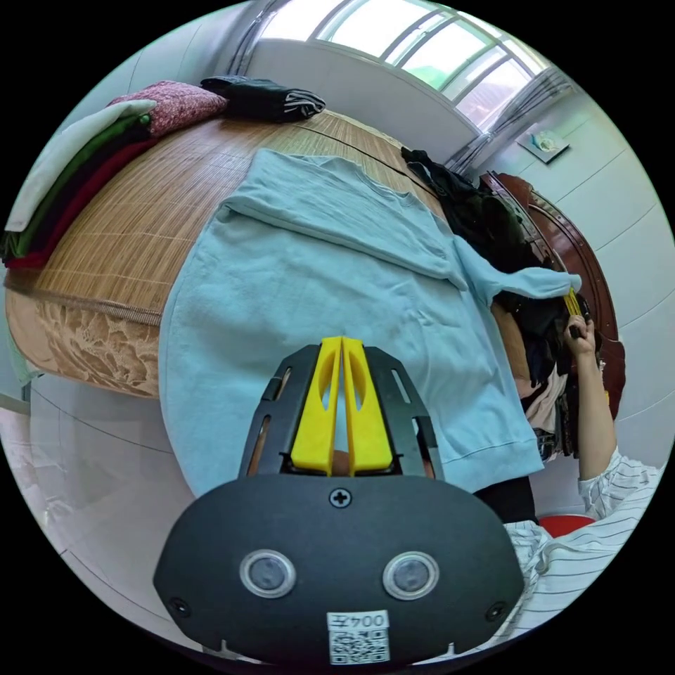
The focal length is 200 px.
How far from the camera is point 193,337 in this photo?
207 millimetres

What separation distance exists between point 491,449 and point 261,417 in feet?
1.663

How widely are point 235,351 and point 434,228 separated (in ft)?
2.385

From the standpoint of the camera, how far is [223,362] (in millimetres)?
220

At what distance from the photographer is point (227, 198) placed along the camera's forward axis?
0.813 ft

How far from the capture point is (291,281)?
0.936ft

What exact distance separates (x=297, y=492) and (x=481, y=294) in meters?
0.699

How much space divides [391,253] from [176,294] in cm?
39.9

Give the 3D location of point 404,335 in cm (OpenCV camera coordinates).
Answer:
(11.7, -1.9, 35.2)

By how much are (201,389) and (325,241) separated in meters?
0.318

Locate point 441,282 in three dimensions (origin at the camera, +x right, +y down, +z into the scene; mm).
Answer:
(269, -168, 473)

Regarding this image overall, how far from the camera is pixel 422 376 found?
34.8 centimetres

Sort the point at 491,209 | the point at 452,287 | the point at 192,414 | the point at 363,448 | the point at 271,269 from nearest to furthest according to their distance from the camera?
1. the point at 363,448
2. the point at 192,414
3. the point at 271,269
4. the point at 452,287
5. the point at 491,209

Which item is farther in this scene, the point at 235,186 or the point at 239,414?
the point at 235,186

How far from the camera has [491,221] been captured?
0.722 metres

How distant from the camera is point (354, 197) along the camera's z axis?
0.438 meters

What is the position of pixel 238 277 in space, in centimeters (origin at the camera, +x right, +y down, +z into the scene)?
(-14.6, -9.7, 25.1)

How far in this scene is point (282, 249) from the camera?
0.296m

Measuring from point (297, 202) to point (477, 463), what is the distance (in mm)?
662

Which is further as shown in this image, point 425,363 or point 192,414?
point 425,363

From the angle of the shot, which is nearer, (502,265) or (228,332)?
(228,332)

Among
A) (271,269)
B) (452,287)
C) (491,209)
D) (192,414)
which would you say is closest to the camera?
(192,414)

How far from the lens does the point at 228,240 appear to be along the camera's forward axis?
10.21 inches
